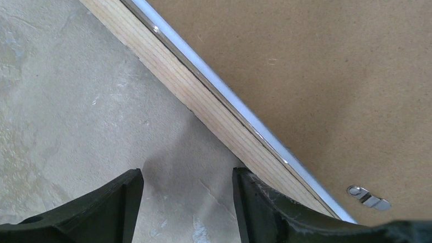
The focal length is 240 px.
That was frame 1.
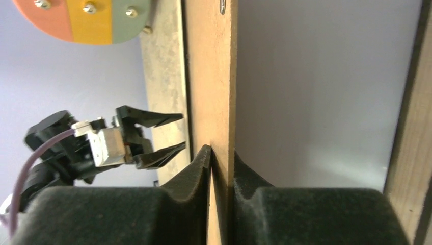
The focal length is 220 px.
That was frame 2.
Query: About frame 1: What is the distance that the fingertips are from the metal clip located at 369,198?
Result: Approx. 10.7 centimetres
